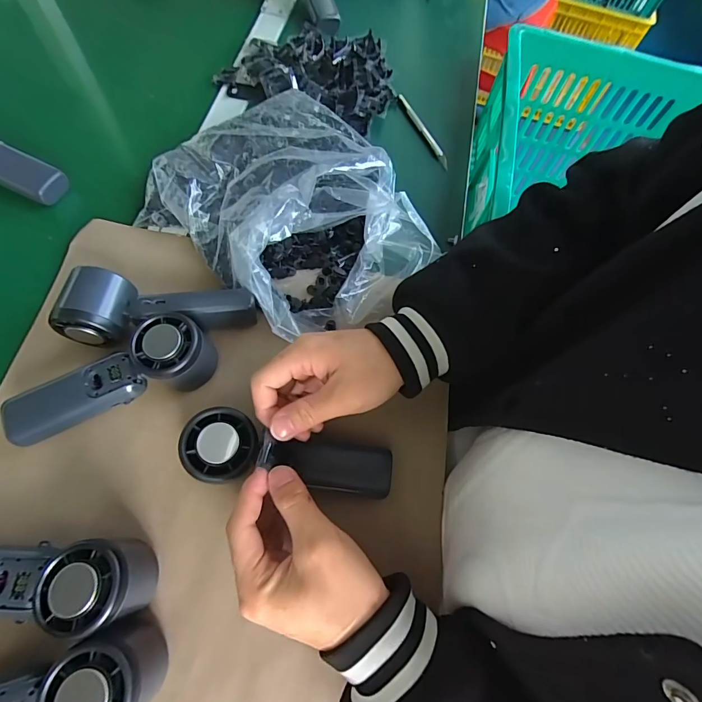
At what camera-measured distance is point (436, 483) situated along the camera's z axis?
348 millimetres

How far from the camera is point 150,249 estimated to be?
0.410 m

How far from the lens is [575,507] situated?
7.58 inches

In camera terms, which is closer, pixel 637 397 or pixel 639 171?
pixel 637 397

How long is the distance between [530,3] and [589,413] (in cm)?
140.0

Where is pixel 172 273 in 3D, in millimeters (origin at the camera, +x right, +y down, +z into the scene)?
(-181, -78, 402)

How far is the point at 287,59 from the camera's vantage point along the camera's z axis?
1.733ft

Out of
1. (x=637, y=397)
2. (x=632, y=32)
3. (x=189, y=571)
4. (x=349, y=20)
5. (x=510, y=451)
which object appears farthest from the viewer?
(x=632, y=32)

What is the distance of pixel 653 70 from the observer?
0.556 m

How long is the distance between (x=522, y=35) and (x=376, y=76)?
8.33 inches

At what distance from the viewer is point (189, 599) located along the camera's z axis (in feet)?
0.979

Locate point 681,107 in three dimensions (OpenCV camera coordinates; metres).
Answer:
(0.495, -0.364, 0.591)

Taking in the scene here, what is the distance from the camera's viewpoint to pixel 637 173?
0.266 meters

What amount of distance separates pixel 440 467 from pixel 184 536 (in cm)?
21.9

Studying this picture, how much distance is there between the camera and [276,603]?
0.725 feet

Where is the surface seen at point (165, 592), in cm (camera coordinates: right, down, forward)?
(-13.9, 18.1, 29.6)

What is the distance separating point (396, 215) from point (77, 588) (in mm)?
408

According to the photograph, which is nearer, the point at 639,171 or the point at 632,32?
the point at 639,171

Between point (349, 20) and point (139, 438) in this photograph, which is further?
point (349, 20)

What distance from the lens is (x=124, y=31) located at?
2.401 feet

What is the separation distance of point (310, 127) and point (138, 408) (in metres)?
0.351

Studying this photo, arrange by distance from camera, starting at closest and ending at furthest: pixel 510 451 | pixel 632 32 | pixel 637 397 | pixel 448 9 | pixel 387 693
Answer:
pixel 637 397
pixel 387 693
pixel 510 451
pixel 448 9
pixel 632 32

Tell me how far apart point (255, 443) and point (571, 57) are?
26.65 inches
